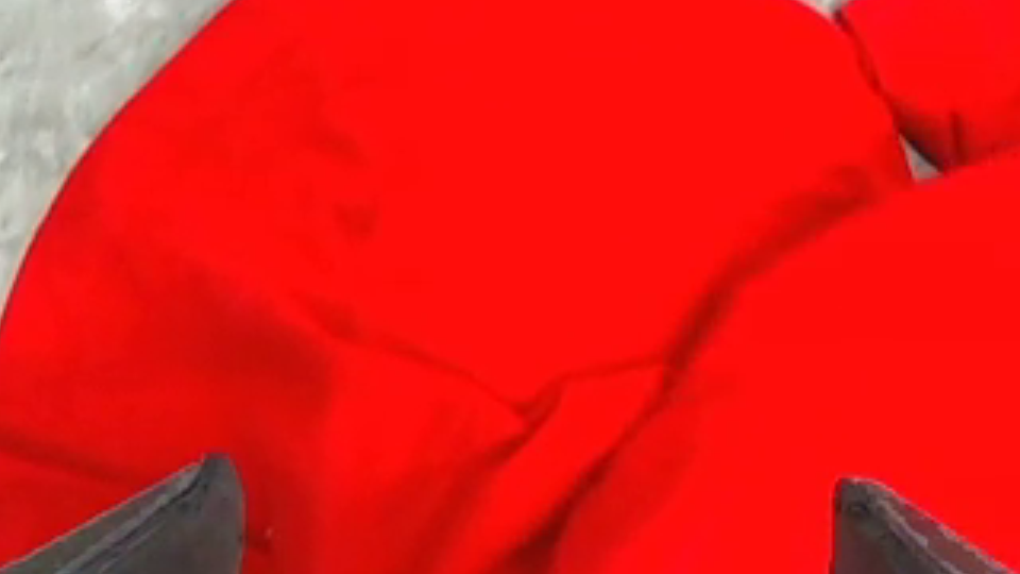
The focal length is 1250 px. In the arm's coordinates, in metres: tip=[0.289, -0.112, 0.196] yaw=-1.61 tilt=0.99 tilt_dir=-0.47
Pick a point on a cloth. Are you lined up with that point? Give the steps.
Cloth: pixel (517, 234)
Going straight down, the gripper lands at: (161, 412)
Error right in the picture ≈ 0.098 m
Error up in the picture ≈ 0.047 m
Picture right, in the arm's axes = (cos(yaw), sin(yaw)) = (cos(-1.61), sin(-1.61)) = (-0.039, -0.999)
Picture up, in the arm's axes = (-sin(yaw), cos(yaw)) = (0.999, -0.039)
Move = error right * picture right + error up * picture up = 0.098 * (-0.039, -0.999) + 0.047 * (0.999, -0.039) = (0.043, -0.100) m
New position = tip + move = (0.289, -0.112) + (0.043, -0.100) = (0.332, -0.212) m
Distance to move = sqrt(0.043^2 + (-0.100)^2) = 0.109 m
Lined up (within 0.02 m)? 0.109 >= 0.02, so no
